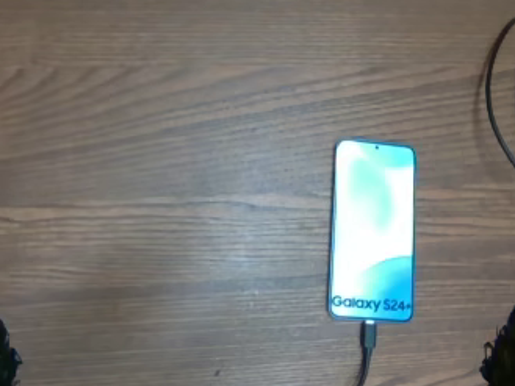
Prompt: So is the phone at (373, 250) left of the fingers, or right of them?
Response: right

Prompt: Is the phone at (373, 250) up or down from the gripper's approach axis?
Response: down

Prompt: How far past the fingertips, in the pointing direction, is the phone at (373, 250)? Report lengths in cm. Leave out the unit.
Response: 30.0

